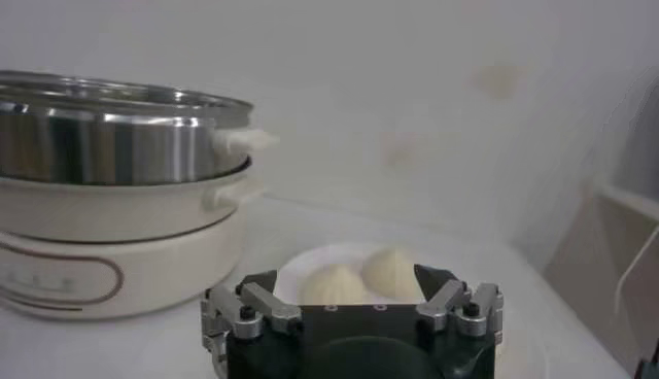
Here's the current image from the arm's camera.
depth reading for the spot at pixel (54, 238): 293 mm.
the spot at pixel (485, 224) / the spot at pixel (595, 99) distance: 305 mm.
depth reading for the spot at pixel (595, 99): 626 mm.
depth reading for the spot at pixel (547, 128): 650 mm.
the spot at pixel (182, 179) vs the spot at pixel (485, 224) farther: The spot at pixel (485, 224).
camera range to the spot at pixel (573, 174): 663 mm.
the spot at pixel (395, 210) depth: 728 mm.
